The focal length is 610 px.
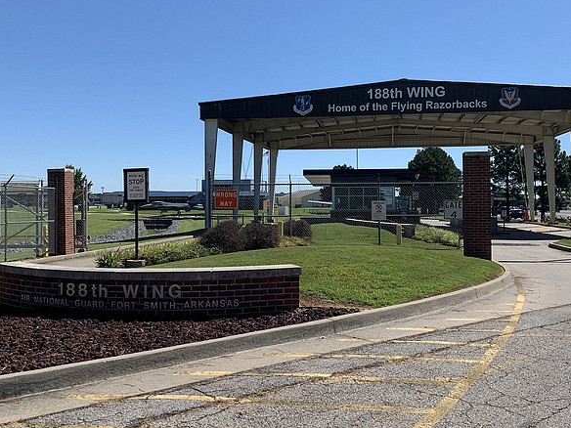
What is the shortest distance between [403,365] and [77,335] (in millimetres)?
3923

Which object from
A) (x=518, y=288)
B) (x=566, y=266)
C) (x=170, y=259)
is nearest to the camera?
(x=518, y=288)

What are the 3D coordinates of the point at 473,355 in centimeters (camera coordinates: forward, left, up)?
(707, -217, -162)

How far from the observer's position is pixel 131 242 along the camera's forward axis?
81.3 ft

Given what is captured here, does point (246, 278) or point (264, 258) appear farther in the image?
point (264, 258)

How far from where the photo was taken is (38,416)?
17.5 feet

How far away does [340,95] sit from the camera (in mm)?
29044

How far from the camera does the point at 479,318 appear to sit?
943 cm

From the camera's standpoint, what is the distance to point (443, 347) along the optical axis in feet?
24.5

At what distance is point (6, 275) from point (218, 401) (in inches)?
218

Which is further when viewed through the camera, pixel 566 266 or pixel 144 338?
pixel 566 266

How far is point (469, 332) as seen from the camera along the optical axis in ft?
27.3

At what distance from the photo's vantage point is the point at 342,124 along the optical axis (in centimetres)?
3585

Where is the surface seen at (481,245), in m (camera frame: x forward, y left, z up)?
(16.91, -5.43, -0.88)

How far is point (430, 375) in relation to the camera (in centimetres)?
626

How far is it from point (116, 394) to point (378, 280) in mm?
6194

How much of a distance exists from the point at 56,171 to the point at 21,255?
3092 mm

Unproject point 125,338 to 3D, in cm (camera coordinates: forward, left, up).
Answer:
(748, 193, -150)

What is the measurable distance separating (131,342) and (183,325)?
104cm

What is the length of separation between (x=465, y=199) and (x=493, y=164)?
5495cm

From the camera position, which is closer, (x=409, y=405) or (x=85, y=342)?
(x=409, y=405)

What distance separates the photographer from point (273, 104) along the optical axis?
96.4 ft

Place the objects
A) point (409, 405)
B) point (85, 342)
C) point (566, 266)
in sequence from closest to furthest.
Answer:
point (409, 405) < point (85, 342) < point (566, 266)
